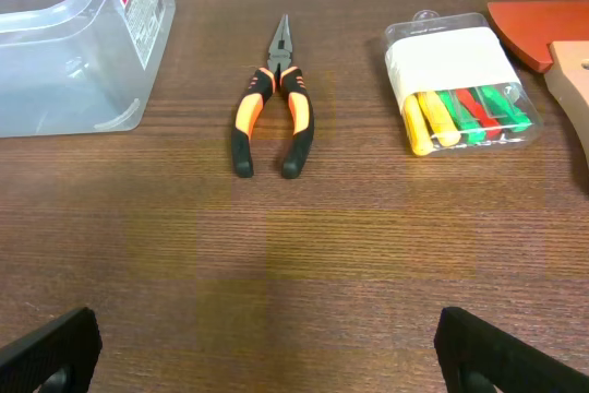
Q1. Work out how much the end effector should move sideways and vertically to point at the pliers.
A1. Right 1.2 centimeters, up 4.3 centimeters

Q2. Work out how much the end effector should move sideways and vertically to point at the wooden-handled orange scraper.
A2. Right 20.7 centimeters, up 7.2 centimeters

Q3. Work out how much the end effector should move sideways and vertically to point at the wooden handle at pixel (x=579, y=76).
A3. Right 20.0 centimeters, up 4.7 centimeters

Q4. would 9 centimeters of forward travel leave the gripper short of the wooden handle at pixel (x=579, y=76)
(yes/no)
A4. Yes

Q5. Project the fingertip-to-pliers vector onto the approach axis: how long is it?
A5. About 19.5 centimeters

